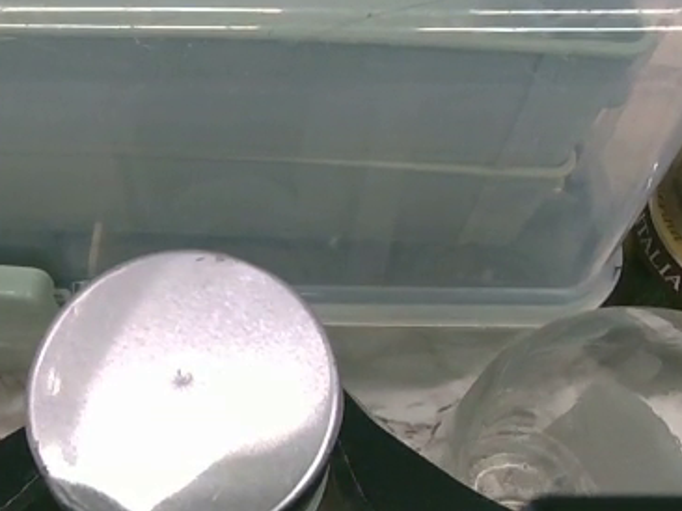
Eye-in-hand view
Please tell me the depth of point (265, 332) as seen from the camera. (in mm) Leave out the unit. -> 80
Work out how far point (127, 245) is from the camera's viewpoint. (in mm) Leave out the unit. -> 217
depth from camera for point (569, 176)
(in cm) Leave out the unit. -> 20.7
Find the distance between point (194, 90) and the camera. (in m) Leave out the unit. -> 0.159
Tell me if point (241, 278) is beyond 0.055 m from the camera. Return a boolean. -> True
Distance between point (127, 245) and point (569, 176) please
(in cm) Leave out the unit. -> 12.7
